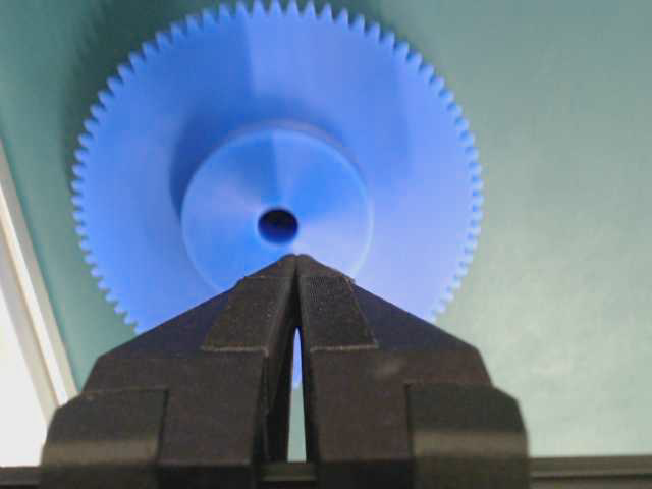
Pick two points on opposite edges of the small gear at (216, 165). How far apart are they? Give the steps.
Real size ≈ 12.4 cm
Endpoints: (75, 172), (477, 154)
Apparent size = √((477 − 75)² + (172 − 154)²) = 402 px
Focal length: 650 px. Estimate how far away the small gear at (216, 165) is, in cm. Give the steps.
Distance from the camera = focal length × real size ÷ apparent size = 650 × 12.4 ÷ 402 = 20.0 cm
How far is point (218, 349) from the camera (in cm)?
9.8
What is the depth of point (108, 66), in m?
0.20
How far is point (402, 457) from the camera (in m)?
0.08
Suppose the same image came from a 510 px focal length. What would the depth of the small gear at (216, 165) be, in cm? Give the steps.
Distance from the camera = focal length × real size ÷ apparent size = 510 × 12.4 ÷ 402 = 15.7 cm
